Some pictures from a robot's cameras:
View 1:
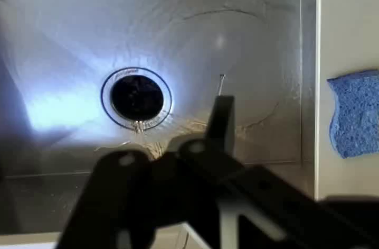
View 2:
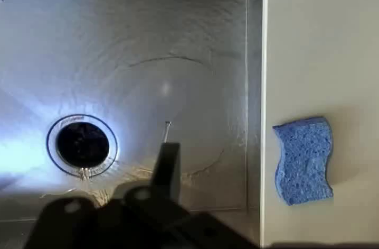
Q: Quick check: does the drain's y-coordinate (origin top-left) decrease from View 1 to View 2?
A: no
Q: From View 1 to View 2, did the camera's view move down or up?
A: up
